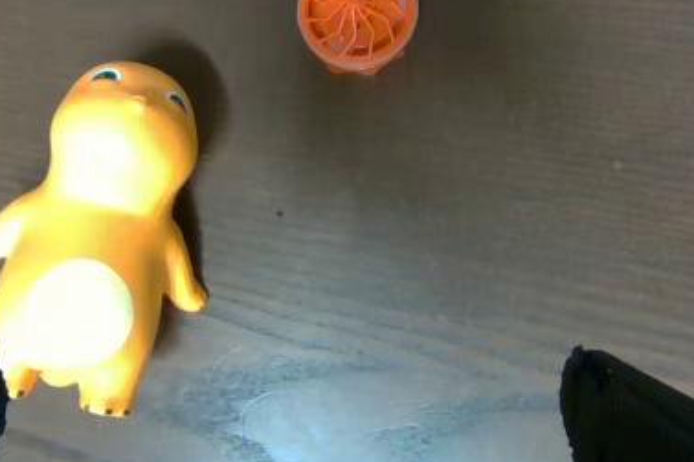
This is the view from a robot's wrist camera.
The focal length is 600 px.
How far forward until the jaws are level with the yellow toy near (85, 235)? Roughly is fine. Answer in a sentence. The fingertips would come level with the yellow toy near (85, 235) after a forward move of 12 cm.
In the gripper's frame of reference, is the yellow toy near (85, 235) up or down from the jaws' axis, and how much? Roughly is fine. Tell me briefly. It's 5 cm down in the gripper's frame.
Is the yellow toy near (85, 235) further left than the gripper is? Yes
